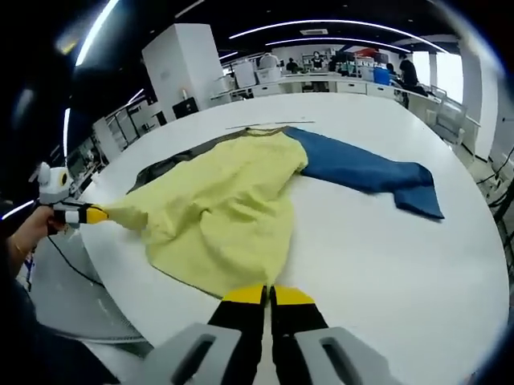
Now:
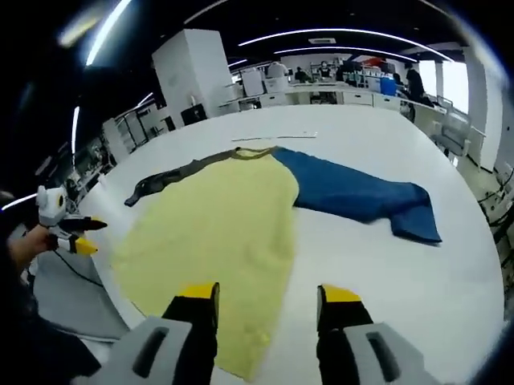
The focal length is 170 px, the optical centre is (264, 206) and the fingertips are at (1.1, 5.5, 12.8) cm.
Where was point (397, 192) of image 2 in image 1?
[401, 169]
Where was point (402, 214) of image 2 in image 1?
[405, 190]
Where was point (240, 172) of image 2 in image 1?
[253, 147]
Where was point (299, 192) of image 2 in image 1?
[307, 165]
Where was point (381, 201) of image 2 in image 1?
[384, 177]
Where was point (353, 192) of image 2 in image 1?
[358, 167]
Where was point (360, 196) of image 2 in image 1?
[364, 171]
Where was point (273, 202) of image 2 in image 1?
[284, 173]
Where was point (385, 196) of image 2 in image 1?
[388, 172]
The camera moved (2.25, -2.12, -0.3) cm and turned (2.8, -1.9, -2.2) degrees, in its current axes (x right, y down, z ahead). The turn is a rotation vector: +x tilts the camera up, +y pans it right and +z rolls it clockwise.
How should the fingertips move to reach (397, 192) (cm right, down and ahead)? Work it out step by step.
Same point in image 1: (401, 169)
Lens distortion: too large to triangulate
Depth ≈ 20.7 cm
Right of the camera ≈ 21.1 cm
Down from the camera ≈ -2.3 cm
Offset = (right, down, depth) − fingertips = (21.1, -2.3, 20.7) − (1.1, 5.5, 12.8) = (20.0, -7.8, 7.9) cm
Between the fingers? no
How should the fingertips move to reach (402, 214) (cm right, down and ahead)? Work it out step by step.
Same point in image 1: (405, 190)
Lens distortion: too large to triangulate
Depth ≈ 18.8 cm
Right of the camera ≈ 20.2 cm
Down from the camera ≈ 1.2 cm
Offset = (right, down, depth) − fingertips = (20.2, 1.2, 18.8) − (1.1, 5.5, 12.8) = (19.1, -4.3, 6.0) cm
Between the fingers? no
